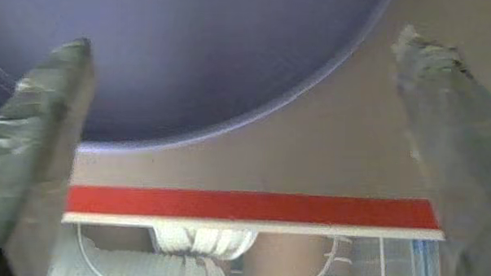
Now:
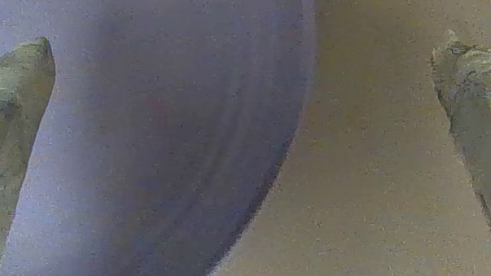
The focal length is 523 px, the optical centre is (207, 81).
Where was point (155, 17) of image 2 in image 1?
out of view
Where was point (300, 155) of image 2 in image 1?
[377, 39]
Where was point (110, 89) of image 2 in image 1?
out of view
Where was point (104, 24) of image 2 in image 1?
out of view
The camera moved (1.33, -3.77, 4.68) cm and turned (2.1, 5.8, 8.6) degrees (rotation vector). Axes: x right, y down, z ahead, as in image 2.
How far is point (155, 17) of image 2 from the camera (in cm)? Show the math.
Same point in image 1: out of view, so can't triangulate
Estimated depth ≈ 17.5 cm
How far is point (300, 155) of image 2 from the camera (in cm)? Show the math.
Same point in image 1: (377, 39)
Lens distortion: small
With the camera's turn undone = (377, 39) rotated by (-2.1, -5.8, -8.6) degrees = (313, 39)
Disparity in y = 39 - 155 = -116 px
Pixels from centre = 39 - 81 = -42 px
Depth = (focal length × move down - pixels from centre × move ahead) / disparity = (523 × (-3.77) - (-42) × 4.68) / (-116) = (-1971.71 - (-196.56)) / (-116) = -1775.15 / (-116) = 15.3 cm
